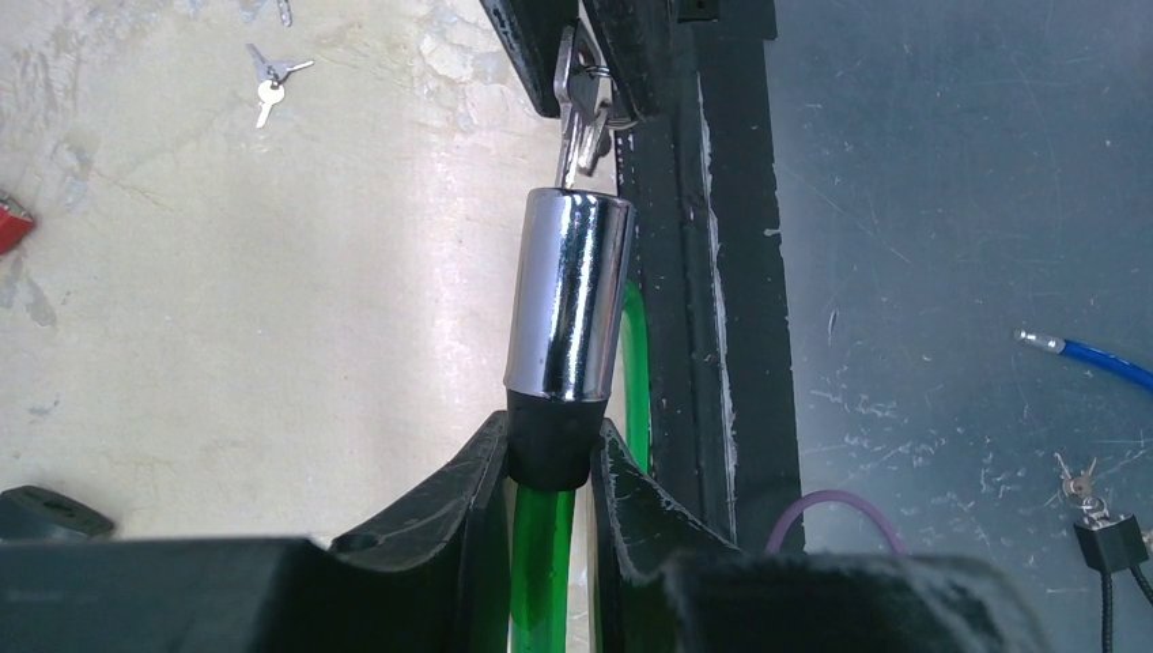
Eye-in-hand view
* **approx. length of the cylinder at pixel <578, 221> (centimetres):** 5.7
* **the cylinder at pixel <578, 221> / the small silver key at pixel <269, 91> distance (centimetres):** 38.4
* **the cylinder at pixel <578, 221> physical width (centimetres):** 2.0
* **viewer distance to the cylinder at pixel <578, 221> (centimetres):** 10.6
